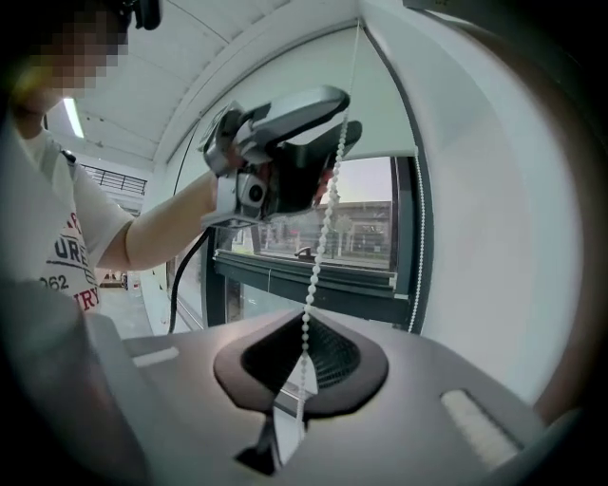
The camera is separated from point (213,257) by 0.661 meters.
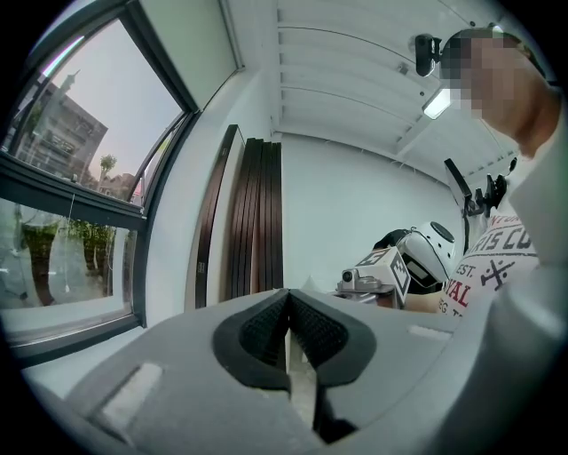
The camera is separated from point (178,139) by 0.627 meters.
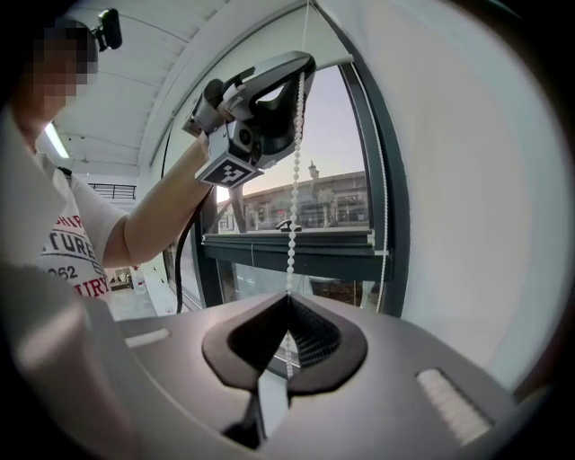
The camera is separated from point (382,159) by 0.260 meters.
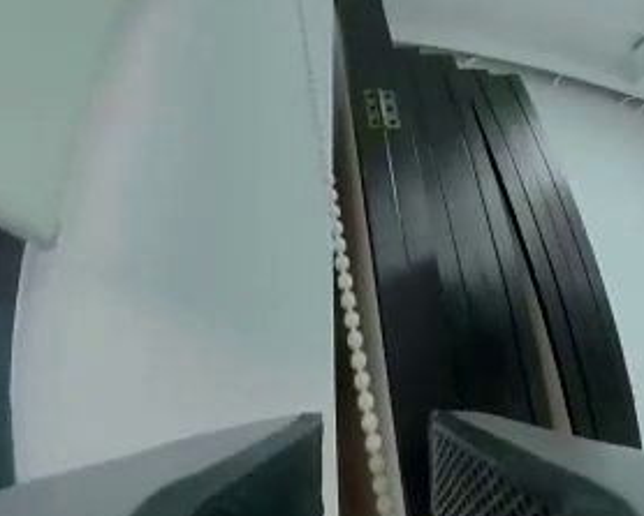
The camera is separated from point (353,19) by 0.368 meters.
